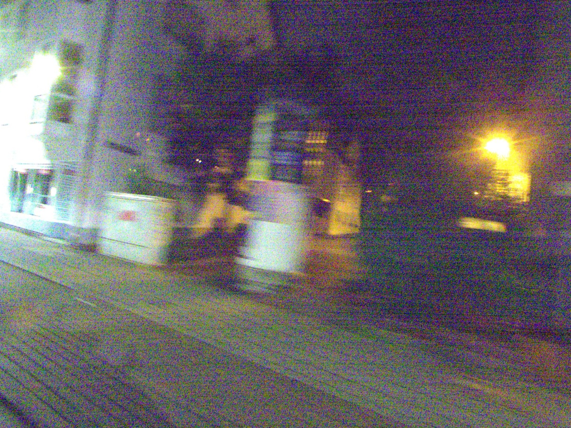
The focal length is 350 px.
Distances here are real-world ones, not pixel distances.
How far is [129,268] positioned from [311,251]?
7.71m

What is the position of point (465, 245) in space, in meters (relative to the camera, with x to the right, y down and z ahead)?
(2.48, 0.42, 4.82)

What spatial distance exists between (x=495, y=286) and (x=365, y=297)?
3.39 meters

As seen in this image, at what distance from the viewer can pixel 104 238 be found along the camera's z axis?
9378 mm

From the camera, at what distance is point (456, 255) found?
4873 mm

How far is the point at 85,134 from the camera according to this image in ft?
33.6

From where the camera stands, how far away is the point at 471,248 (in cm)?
491

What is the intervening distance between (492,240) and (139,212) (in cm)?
759

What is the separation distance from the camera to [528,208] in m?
10.6

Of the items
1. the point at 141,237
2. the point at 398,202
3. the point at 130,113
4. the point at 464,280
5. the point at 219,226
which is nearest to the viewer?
the point at 464,280

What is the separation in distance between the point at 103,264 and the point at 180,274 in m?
1.82

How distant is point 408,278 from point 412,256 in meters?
1.25

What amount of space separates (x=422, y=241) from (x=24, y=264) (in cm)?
751

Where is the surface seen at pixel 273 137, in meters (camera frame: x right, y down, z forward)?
(-0.25, -1.60, 7.68)

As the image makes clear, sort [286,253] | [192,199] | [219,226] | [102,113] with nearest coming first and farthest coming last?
[286,253] → [102,113] → [192,199] → [219,226]

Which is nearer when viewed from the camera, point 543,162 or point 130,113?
point 543,162

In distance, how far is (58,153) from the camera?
11015mm

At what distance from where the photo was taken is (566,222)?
6.63 meters

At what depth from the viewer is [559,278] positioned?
6224 millimetres

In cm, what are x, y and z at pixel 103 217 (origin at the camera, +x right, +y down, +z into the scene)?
(-526, 9, 1021)

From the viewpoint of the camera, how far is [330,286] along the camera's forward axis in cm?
833

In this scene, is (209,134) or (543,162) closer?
(543,162)

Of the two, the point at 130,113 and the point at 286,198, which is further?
the point at 130,113
